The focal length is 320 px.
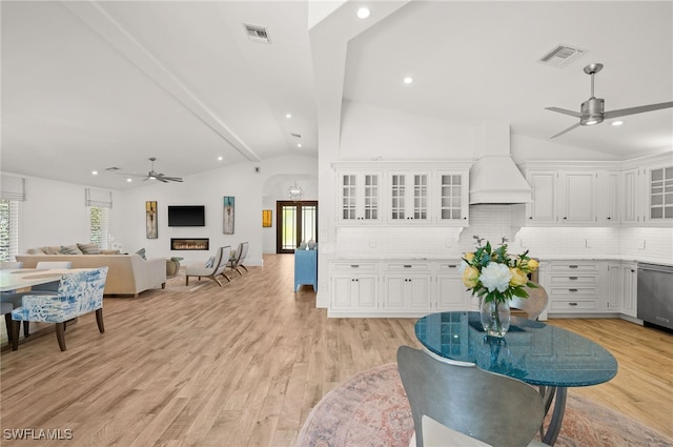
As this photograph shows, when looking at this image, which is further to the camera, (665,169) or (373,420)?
(665,169)

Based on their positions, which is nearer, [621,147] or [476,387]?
[476,387]

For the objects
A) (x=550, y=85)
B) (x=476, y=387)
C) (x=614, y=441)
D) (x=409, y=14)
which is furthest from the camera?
(x=550, y=85)

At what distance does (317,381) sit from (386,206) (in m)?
2.88

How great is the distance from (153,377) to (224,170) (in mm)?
8302

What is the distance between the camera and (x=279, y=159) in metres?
10.5

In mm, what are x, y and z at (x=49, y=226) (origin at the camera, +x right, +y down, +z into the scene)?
(-7148, 79, 8016)

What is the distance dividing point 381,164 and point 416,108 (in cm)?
103

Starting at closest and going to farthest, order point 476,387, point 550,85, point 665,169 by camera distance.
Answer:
point 476,387 < point 550,85 < point 665,169

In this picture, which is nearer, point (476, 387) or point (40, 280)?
point (476, 387)

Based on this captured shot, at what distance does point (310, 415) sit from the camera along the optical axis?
235 centimetres

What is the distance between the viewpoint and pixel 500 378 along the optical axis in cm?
107

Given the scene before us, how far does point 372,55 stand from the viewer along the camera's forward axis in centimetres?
355

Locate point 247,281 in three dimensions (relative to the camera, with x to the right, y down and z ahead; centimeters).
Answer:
(-218, 142, 788)

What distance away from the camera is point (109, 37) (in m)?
3.46

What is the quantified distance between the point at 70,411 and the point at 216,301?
3.44 metres

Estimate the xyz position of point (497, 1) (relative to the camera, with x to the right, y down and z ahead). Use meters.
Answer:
(1.23, -1.69, 2.45)

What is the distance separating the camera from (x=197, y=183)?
34.4 feet

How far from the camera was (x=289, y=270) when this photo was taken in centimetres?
957

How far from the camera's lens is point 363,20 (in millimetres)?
2453

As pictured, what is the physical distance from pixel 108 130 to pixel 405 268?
5905mm

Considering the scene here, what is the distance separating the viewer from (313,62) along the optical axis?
10.3 feet

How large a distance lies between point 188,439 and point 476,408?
6.35ft
